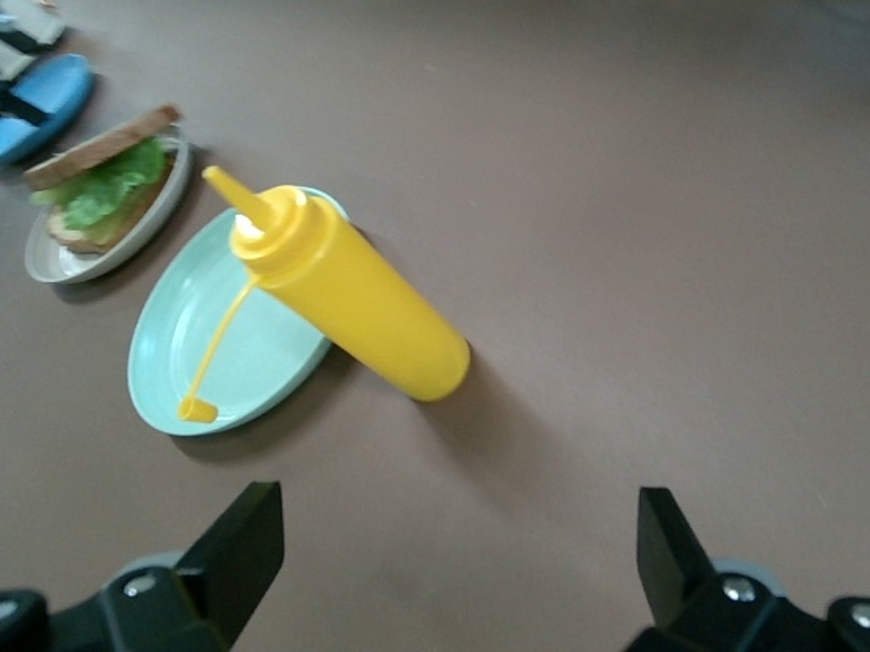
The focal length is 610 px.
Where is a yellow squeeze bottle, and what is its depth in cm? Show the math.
Location: (301, 251)
Edge pixels: (298, 311), (367, 242)
Apparent size = √((367 − 298)² + (311 − 242)²) = 98 px
Physical size ≈ 4.2 cm
Distance from the camera = focal length × physical size / apparent size = 610 × 4.2 / 98 = 26.1 cm
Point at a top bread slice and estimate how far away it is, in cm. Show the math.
Location: (110, 143)
Edge pixels: (29, 184), (177, 109)
Apparent size = √((177 − 29)² + (184 − 109)²) = 166 px
Physical size ≈ 15.0 cm
Distance from the camera = focal length × physical size / apparent size = 610 × 15.0 / 166 = 55.1 cm
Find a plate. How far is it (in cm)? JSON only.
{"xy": [50, 264], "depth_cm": 60.2}
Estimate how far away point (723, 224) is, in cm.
33.0
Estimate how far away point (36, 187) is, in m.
0.57
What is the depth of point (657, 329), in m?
0.31
